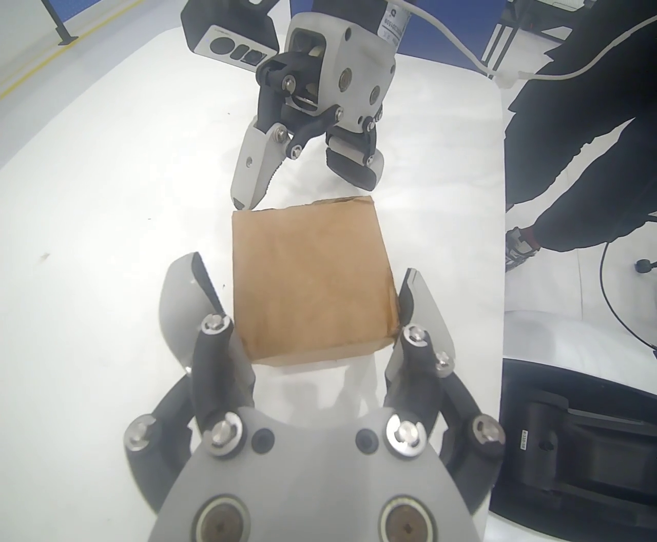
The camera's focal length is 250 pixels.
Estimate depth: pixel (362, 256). 4.8 inches
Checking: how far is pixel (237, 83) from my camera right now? 13.2 inches
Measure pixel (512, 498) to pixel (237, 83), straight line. 32.8 inches
